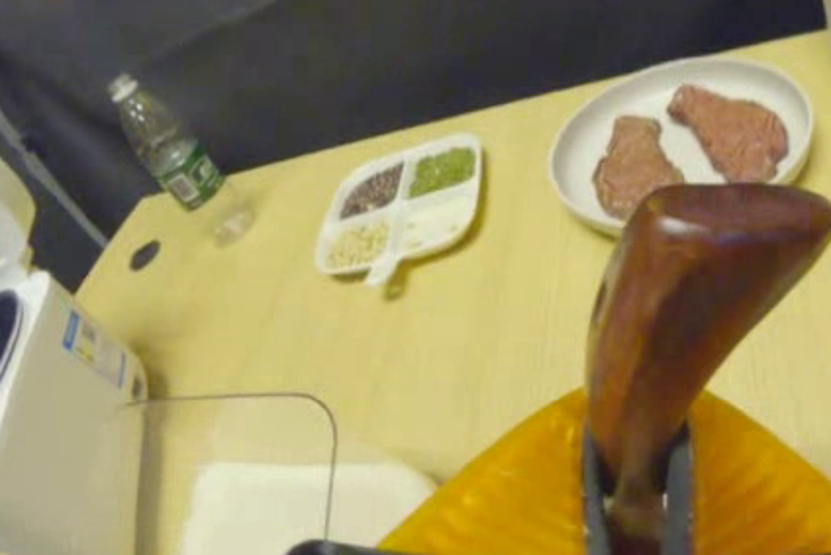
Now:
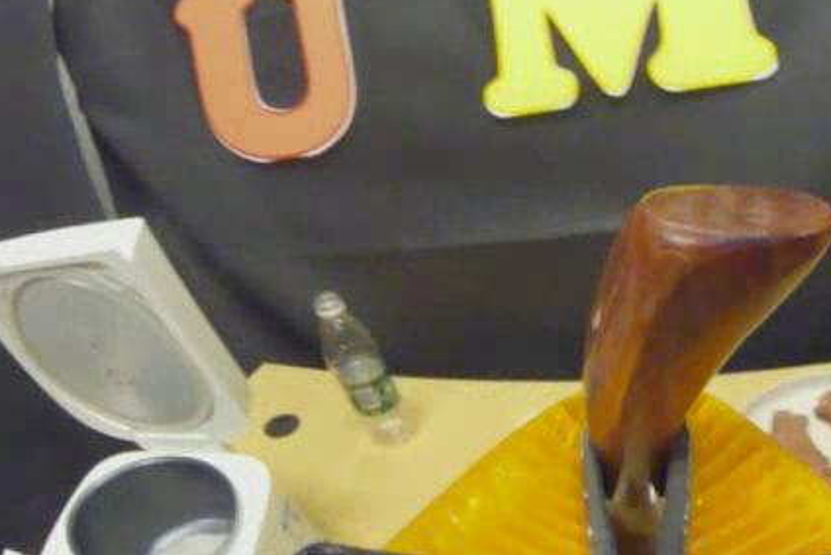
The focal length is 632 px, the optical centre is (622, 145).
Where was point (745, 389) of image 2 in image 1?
[579, 101]
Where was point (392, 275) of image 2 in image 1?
[221, 56]
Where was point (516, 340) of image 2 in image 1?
[346, 91]
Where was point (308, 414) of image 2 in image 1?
[164, 237]
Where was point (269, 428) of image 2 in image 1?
[132, 262]
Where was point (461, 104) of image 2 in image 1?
out of view
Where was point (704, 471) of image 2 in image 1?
on the gripper
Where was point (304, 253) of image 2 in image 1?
[142, 64]
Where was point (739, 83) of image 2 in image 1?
out of view
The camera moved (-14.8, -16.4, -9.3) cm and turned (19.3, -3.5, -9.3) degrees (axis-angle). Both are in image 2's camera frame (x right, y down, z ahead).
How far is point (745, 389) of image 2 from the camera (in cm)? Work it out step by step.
In image 1: (579, 101)
Lens distortion: too large to triangulate
Estimated depth ≈ 67.1 cm
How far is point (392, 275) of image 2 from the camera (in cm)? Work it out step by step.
In image 1: (221, 56)
Lens distortion: too large to triangulate
Estimated depth ≈ 83.7 cm
